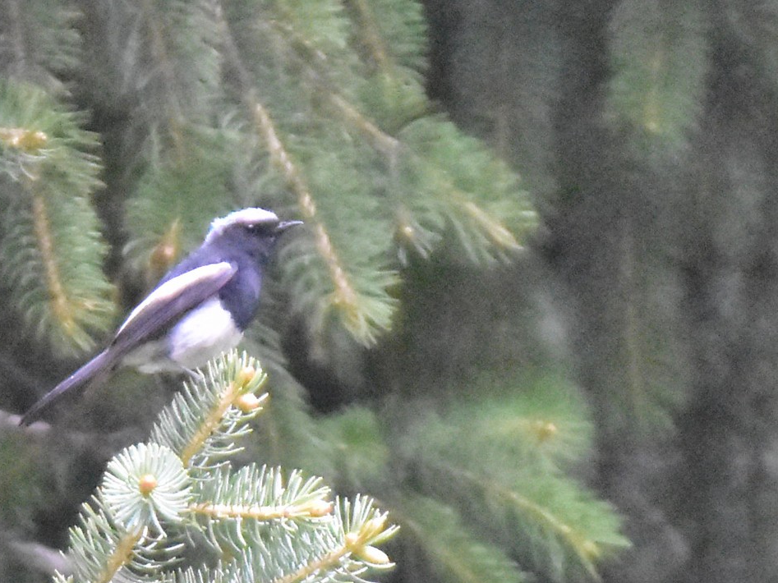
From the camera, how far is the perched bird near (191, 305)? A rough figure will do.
I'd estimate 60 cm.

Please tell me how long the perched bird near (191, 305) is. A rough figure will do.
12 cm.

